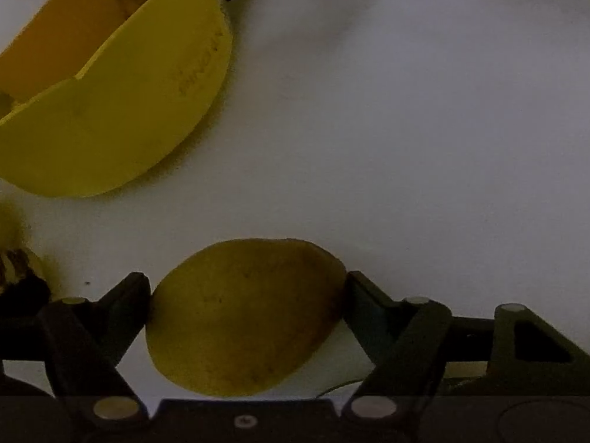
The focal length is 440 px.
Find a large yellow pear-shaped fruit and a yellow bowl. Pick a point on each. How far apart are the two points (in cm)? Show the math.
Large yellow pear-shaped fruit: pixel (242, 313), depth ≈ 11.6 cm
Yellow bowl: pixel (101, 127), depth ≈ 18.3 cm
Offset across the image ≈ 8.5 cm
Depth offset = 18.3 - 11.6 = 6.7 cm
Straight-line distance = √(offset across the image² + depth offset²) = √(8.5² + 6.7²) = 10.8 cm
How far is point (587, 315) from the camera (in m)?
0.116
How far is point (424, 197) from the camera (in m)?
0.170
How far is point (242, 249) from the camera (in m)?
0.127
